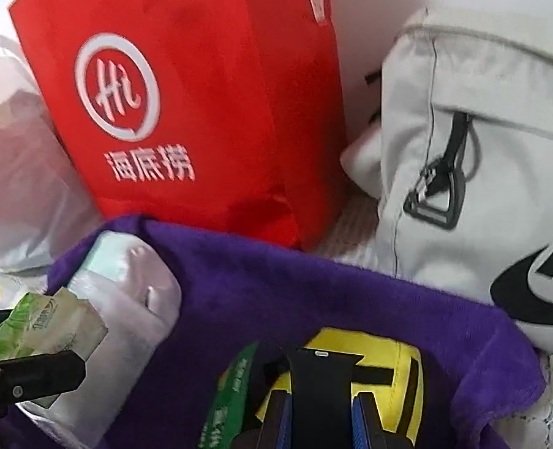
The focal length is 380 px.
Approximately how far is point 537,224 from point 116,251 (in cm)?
28.7

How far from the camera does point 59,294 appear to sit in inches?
6.33

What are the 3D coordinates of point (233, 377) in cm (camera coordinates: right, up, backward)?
(-2.2, -7.5, -17.5)

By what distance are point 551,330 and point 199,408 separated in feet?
0.683

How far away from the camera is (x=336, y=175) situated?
11.97 inches

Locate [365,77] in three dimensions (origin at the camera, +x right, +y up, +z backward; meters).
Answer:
(0.070, 0.127, -0.297)

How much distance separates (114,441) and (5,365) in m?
0.107

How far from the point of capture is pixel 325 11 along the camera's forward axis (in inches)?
9.51

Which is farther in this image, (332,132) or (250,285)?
(332,132)

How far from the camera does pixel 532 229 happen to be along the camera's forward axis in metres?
0.153

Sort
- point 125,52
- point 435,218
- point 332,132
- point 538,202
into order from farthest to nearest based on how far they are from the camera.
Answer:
point 332,132 > point 125,52 > point 435,218 > point 538,202

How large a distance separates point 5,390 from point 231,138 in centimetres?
18.0

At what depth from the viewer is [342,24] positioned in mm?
280

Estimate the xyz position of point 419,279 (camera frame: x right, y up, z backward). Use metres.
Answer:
(0.084, -0.030, -0.208)

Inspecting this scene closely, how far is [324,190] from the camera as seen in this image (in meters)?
0.287

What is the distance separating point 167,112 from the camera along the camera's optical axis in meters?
0.233

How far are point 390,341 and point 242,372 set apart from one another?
0.255 ft

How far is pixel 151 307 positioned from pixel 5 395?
0.445 feet

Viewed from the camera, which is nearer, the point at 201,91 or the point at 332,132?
the point at 201,91

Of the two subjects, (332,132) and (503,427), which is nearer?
(503,427)

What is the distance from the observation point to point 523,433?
144mm

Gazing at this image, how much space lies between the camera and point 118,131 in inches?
10.38

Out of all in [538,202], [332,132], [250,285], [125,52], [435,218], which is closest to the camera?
[538,202]
